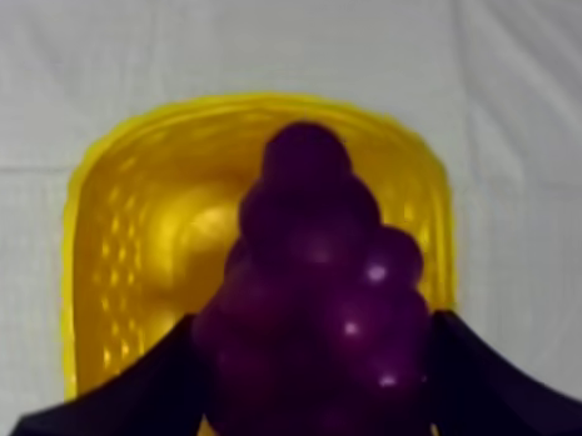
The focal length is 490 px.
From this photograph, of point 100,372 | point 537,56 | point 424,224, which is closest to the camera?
point 100,372

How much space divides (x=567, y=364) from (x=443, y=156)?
0.191 meters

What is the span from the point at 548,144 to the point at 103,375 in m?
0.348

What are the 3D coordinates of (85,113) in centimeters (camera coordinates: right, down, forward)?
(-14.5, -7.3, 31.6)

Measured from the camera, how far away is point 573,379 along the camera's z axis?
1.053ft

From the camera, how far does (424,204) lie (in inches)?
9.34

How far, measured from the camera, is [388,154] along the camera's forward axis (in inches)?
9.32

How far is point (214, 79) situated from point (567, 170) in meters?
0.280

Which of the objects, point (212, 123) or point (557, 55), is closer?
point (212, 123)

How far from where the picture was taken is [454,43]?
0.347 metres

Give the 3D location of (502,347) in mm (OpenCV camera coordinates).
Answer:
(152, 95, 320)

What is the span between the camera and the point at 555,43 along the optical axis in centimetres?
35.7

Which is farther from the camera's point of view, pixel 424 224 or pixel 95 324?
pixel 424 224

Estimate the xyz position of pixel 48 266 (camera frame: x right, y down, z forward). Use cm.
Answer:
(-16.6, 3.3, 30.0)

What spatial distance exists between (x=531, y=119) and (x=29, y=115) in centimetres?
38.1

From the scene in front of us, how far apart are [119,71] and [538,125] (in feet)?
1.051

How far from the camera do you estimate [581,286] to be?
0.331 m

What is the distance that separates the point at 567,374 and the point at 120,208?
33.7cm

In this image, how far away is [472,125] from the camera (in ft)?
1.112

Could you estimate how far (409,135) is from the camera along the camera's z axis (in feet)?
0.743

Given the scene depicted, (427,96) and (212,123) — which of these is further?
(427,96)

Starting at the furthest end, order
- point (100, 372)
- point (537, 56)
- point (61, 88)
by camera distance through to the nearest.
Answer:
point (537, 56) → point (61, 88) → point (100, 372)

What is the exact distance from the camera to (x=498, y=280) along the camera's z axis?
326 millimetres
